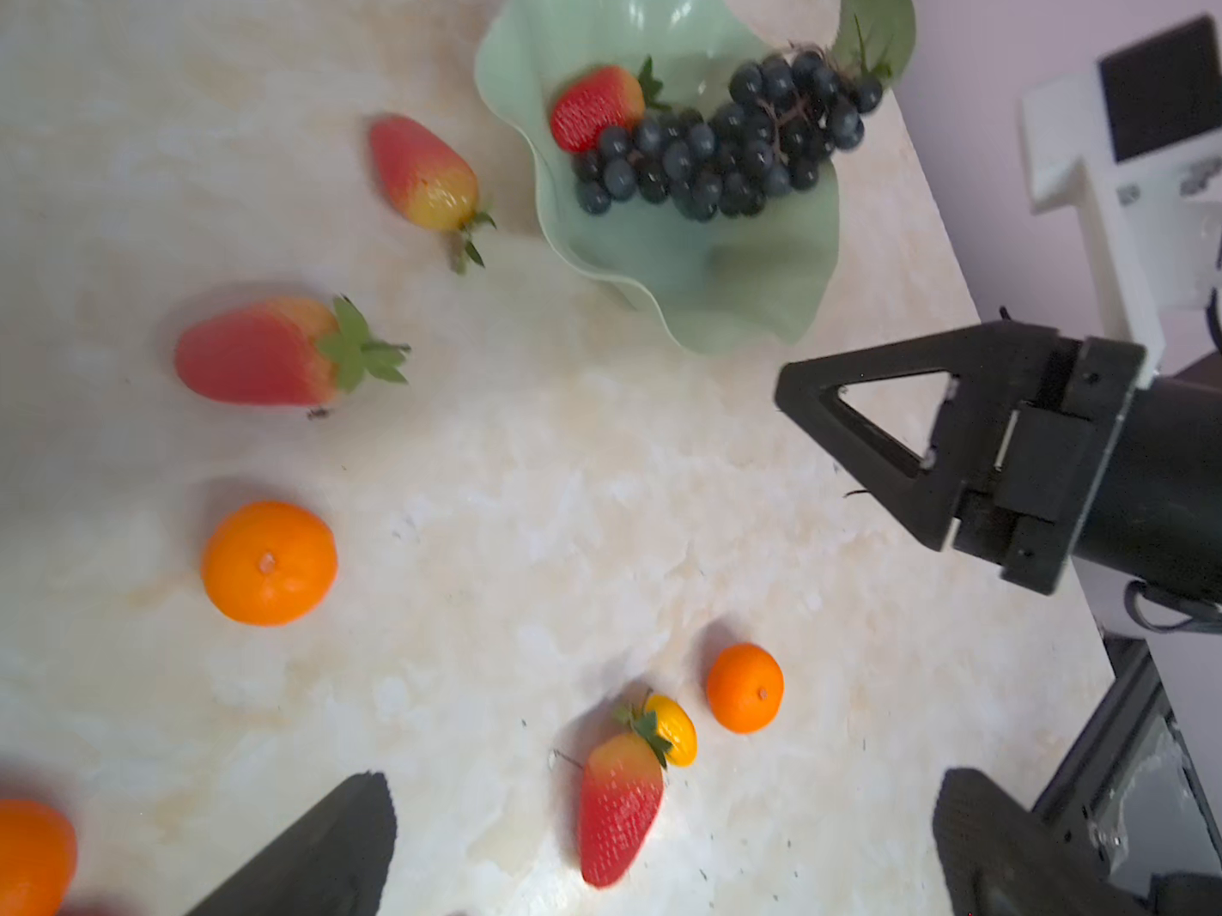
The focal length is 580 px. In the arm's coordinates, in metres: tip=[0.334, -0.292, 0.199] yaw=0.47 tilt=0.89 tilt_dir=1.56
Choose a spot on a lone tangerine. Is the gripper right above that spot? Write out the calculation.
Lone tangerine: at (266, 566)
Where the gripper would land: (436, 720)
Error right in the image ≈ -0.069 m
Error up in the image ≈ 0.053 m
Image right, in the arm's axes = (cos(yaw), sin(yaw)) = (cos(0.47), sin(0.47)) = (0.892, 0.453)
Image up, in the arm's axes = (-sin(yaw), cos(yaw)) = (-0.453, 0.892)
Move = error right × image right + error up × image up = -0.069 × (0.892, 0.453) + 0.053 × (-0.453, 0.892) = (-0.086, 0.016) m
Target = tip + move = (0.334, -0.292) + (-0.086, 0.016) = (0.248, -0.276) m
Length of the move = √((-0.086)² + 0.016²) = 0.087 m
Lined up (within 0.02 m)? 0.087 ≥ 0.02, so no
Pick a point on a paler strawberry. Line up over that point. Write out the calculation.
Paler strawberry: at (425, 171)
Where the gripper would land: (436, 720)
Error right in the image ≈ -0.036 m
Error up in the image ≈ 0.225 m
Image right, in the arm's axes = (cos(yaw), sin(yaw)) = (cos(0.47), sin(0.47)) = (0.892, 0.453)
Image up, in the arm's axes = (-sin(yaw), cos(yaw)) = (-0.453, 0.892)
Move = error right × image right + error up × image up = -0.036 × (0.892, 0.453) + 0.225 × (-0.453, 0.892) = (-0.134, 0.184) m
Target = tip + move = (0.334, -0.292) + (-0.134, 0.184) = (0.200, -0.108) m
Length of the move = √((-0.134)² + 0.184²) = 0.228 m
Already lined up (within 0.02 m)? 0.228 ≥ 0.02, so no
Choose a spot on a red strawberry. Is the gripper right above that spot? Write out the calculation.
Red strawberry: at (597, 106)
Where the gripper would land: (436, 720)
Error right in the image ≈ 0.047 m
Error up in the image ≈ 0.302 m
Image right, in the arm's axes = (cos(yaw), sin(yaw)) = (cos(0.47), sin(0.47)) = (0.892, 0.453)
Image up, in the arm's axes = (-sin(yaw), cos(yaw)) = (-0.453, 0.892)
Move = error right × image right + error up × image up = 0.047 × (0.892, 0.453) + 0.302 × (-0.453, 0.892) = (-0.095, 0.291) m
Target = tip + move = (0.334, -0.292) + (-0.095, 0.291) = (0.239, -0.001) m
Length of the move = √((-0.095)² + 0.291²) = 0.306 m
Lined up (within 0.02 m)? 0.306 ≥ 0.02, so no
